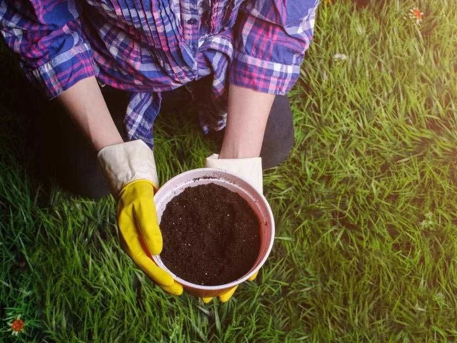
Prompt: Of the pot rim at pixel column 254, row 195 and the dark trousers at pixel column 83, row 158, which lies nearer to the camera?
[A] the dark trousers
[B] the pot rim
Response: B

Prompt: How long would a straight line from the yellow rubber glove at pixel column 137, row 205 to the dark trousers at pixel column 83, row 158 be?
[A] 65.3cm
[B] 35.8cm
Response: B

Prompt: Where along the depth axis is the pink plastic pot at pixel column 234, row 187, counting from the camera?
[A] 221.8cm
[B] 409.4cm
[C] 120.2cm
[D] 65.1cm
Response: C

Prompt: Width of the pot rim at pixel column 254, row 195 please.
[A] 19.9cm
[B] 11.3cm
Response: A

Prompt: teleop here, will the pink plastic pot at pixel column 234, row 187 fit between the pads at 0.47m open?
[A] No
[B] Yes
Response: B

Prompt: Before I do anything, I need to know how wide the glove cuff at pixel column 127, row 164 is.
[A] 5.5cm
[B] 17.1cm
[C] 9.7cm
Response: C

